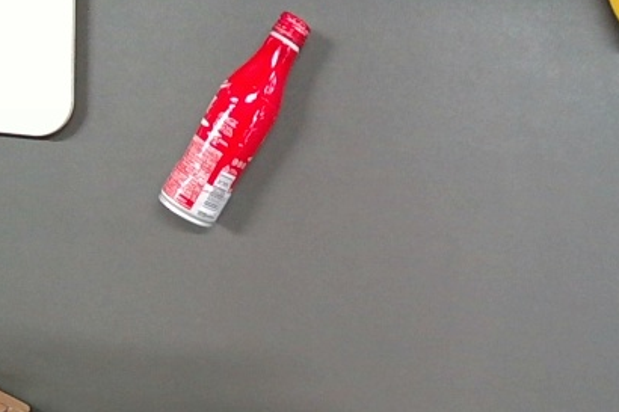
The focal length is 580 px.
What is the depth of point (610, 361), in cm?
52.7
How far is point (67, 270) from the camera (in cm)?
54.7
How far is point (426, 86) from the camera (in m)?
0.50
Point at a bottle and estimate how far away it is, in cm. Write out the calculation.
Location: (243, 110)
Opposite edges: (181, 216), (298, 17)
Apparent size = √((298 - 181)² + (216 - 17)²) = 231 px
True size ≈ 18.5 cm
Depth = focal length × true size / apparent size = 580 × 18.5 / 231 = 46.5 cm
